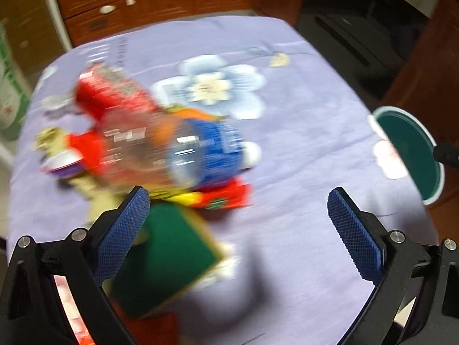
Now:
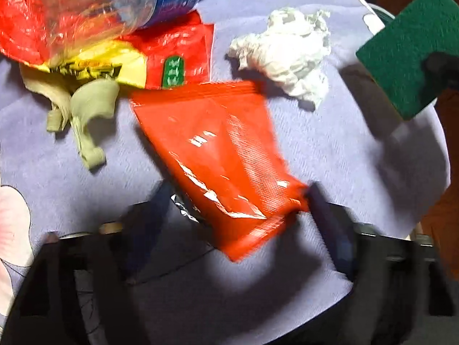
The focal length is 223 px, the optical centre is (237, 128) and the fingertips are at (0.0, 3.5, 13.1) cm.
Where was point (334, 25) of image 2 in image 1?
[346, 173]
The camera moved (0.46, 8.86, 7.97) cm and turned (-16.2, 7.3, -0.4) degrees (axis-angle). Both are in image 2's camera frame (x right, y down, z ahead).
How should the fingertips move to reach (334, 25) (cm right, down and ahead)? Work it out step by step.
In image 1: (346, 173)
Lens distortion: too large to triangulate
Estimated depth ≈ 19.9 cm
Right of the camera ≈ 10.1 cm
Down from the camera ≈ -10.6 cm
From the fingertips = (right, down, depth) − fingertips = (10.1, -10.6, 19.9) − (0.0, 3.5, 13.1) = (10.1, -14.1, 6.8) cm
Is that point where the fingertips would close? no
